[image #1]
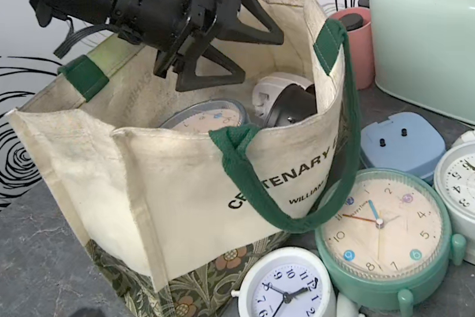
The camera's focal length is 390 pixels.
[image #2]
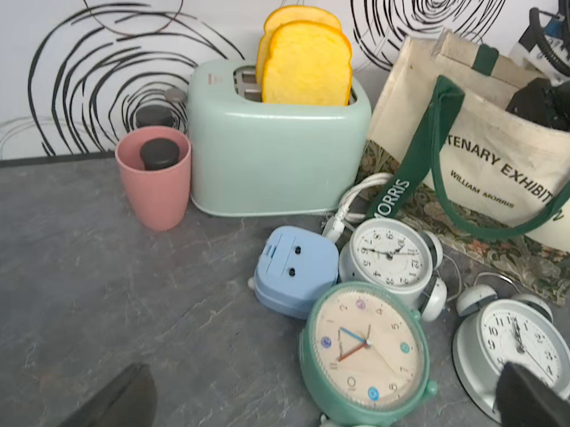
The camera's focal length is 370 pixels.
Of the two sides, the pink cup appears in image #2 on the left.
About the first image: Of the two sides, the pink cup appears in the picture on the right.
